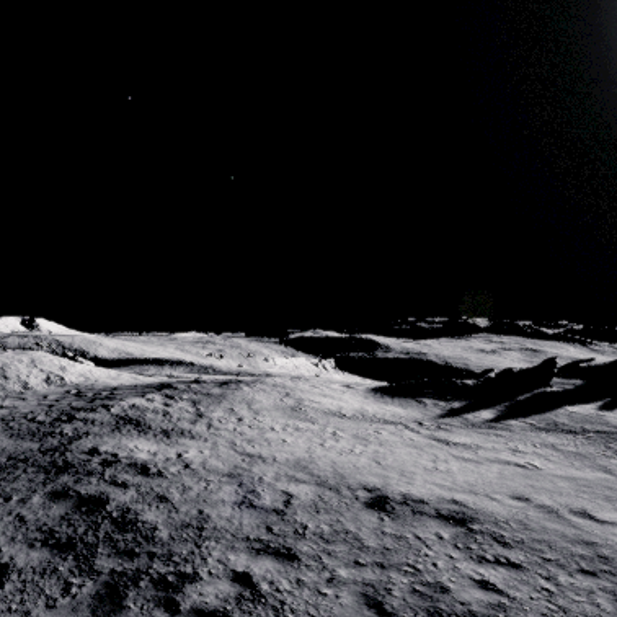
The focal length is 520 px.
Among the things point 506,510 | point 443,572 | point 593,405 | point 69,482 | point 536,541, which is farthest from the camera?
point 593,405

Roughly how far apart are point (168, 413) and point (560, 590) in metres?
16.9

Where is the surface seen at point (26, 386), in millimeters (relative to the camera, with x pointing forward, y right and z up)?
(34278, -17022, -5158)

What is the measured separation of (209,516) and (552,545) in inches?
282

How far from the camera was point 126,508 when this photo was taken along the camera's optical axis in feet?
37.7

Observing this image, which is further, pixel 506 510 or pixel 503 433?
pixel 503 433

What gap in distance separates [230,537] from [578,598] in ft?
21.1

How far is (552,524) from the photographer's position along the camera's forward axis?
34.0 ft

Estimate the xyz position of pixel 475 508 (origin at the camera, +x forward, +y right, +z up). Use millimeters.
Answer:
(11469, 3973, -4795)

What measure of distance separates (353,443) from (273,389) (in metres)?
10.9

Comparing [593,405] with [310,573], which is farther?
[593,405]

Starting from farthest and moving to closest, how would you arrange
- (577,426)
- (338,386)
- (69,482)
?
(338,386)
(577,426)
(69,482)

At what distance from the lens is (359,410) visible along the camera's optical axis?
25931 millimetres

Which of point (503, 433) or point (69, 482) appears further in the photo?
point (503, 433)

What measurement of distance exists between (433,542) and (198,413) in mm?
13972

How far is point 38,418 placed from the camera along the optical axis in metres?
21.2

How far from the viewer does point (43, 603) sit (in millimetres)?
7899

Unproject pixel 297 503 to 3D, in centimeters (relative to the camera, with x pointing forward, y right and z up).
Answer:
(1177, -24, -461)

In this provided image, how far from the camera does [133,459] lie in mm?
15321

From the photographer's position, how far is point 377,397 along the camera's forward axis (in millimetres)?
31369

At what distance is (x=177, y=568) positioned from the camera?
8.75 m

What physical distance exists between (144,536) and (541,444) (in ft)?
50.2

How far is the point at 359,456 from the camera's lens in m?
16.3
